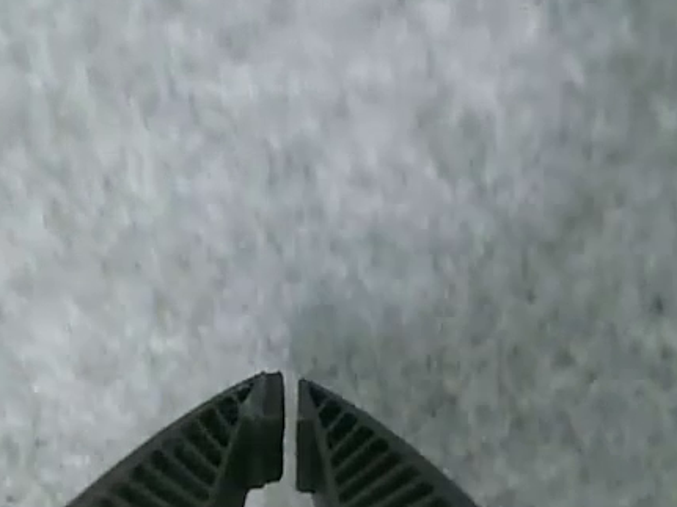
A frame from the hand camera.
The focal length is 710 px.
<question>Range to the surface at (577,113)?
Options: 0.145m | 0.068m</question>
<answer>0.145m</answer>
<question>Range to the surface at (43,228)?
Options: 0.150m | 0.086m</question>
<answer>0.150m</answer>
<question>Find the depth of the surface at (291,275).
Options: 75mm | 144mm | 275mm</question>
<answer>144mm</answer>
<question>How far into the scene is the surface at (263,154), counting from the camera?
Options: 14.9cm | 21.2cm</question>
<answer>14.9cm</answer>
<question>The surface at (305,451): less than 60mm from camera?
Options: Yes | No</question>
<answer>No</answer>
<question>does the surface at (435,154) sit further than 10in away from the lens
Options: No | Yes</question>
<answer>No</answer>
